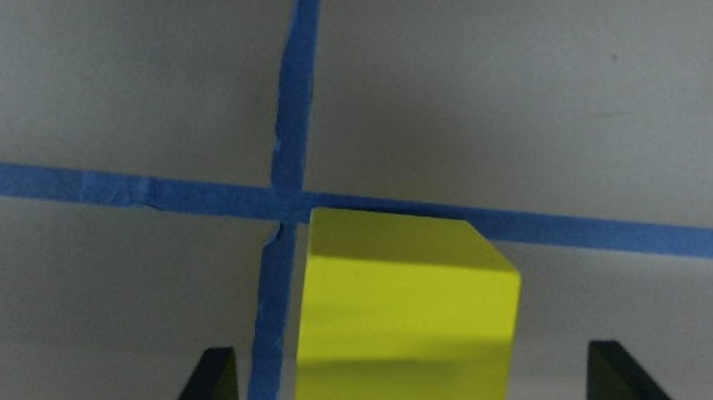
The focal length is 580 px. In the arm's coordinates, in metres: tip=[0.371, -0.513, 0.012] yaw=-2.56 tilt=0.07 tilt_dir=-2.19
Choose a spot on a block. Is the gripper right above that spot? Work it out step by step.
Block: pixel (411, 297)
Going straight down, the gripper lands at: (407, 357)
Offset right in the picture: about -0.002 m
Offset up in the picture: about 0.026 m
Picture right, in the arm's axes = (cos(yaw), sin(yaw)) = (cos(-2.56), sin(-2.56)) = (-0.836, -0.549)
Picture up, in the arm's axes = (-sin(yaw), cos(yaw)) = (0.549, -0.836)
Move = offset right * picture right + offset up * picture up = -0.002 * (-0.836, -0.549) + 0.026 * (0.549, -0.836) = (0.016, -0.021) m
New position = tip + move = (0.371, -0.513) + (0.016, -0.021) = (0.387, -0.534) m
Length of the move = sqrt(0.016^2 + (-0.021)^2) = 0.026 m
Lined up (within 0.02 m)? 0.026 >= 0.02, so no
